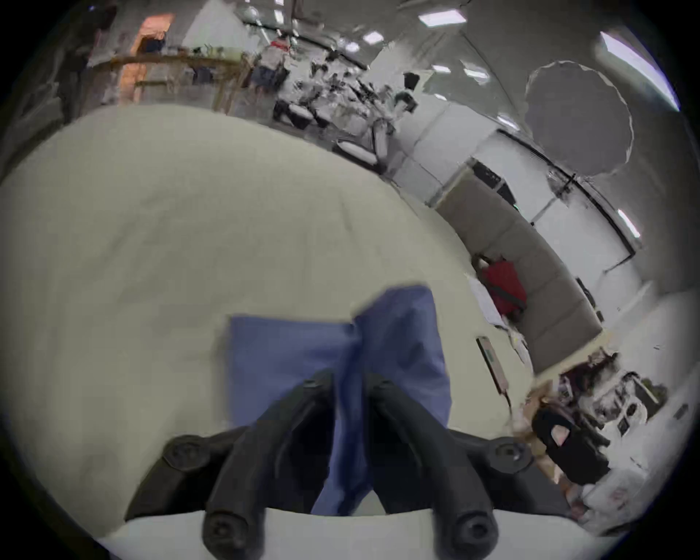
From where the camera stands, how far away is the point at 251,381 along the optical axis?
0.15 meters

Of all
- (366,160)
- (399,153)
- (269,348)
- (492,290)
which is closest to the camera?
(269,348)

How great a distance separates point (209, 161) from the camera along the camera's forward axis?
32.7 centimetres

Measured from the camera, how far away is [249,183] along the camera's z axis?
349 mm

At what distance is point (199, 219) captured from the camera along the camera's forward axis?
23.1 centimetres

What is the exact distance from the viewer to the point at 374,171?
7.396 feet

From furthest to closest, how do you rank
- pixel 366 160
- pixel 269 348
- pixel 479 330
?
pixel 366 160 > pixel 479 330 > pixel 269 348

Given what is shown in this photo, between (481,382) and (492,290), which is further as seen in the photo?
(492,290)

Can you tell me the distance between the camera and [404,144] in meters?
2.90

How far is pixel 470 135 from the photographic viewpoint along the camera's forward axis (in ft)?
6.63

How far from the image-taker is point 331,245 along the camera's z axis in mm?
357

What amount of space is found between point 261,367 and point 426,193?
9.898ft

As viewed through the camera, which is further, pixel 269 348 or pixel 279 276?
pixel 279 276

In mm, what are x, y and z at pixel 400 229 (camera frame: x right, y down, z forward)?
(152, -156, 604)

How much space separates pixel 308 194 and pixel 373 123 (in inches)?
90.41

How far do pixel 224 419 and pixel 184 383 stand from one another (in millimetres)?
44

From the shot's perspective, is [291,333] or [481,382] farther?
[481,382]

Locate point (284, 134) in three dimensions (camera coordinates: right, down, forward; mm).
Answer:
(-282, -624, 713)

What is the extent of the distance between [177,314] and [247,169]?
0.37 meters

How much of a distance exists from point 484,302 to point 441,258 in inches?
9.03

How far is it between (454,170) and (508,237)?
2030 millimetres

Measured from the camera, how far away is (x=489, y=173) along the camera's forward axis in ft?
10.45

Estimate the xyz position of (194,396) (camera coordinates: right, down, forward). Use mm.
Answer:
(-126, 93, 119)
